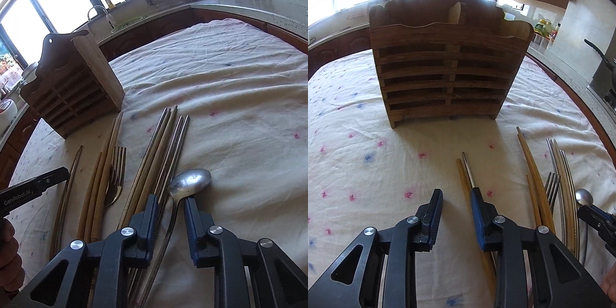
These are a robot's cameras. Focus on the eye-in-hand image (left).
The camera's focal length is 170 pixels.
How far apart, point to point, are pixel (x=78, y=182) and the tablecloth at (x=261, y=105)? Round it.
around 9 inches
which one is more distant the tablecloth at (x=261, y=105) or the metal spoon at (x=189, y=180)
the tablecloth
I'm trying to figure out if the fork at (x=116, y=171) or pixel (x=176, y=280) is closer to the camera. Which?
pixel (x=176, y=280)
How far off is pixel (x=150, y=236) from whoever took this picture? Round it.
around 3 inches
